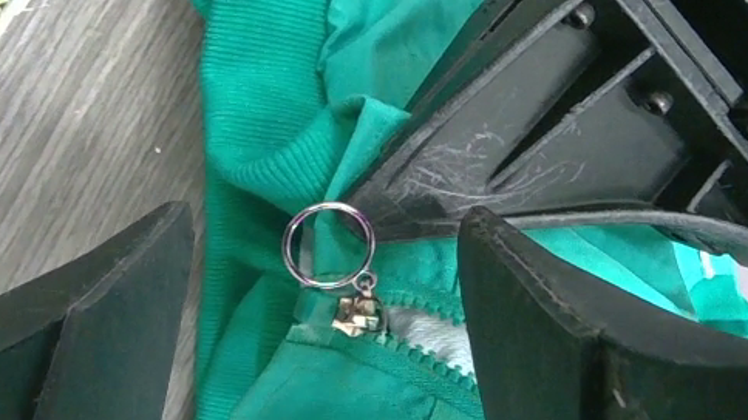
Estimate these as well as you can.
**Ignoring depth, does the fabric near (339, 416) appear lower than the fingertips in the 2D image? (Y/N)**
Y.

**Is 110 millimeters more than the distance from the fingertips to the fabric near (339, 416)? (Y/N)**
Y.

